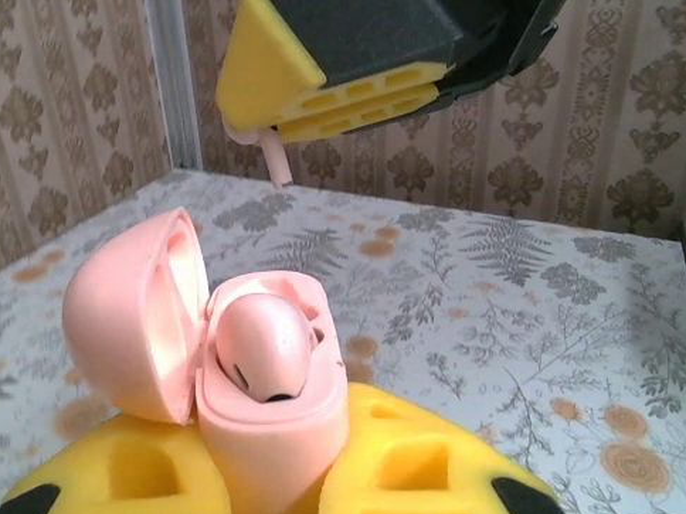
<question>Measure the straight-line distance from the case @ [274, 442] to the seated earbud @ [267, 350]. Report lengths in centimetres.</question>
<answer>1 centimetre.</answer>
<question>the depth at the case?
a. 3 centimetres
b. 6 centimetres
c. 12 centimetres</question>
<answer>b. 6 centimetres</answer>
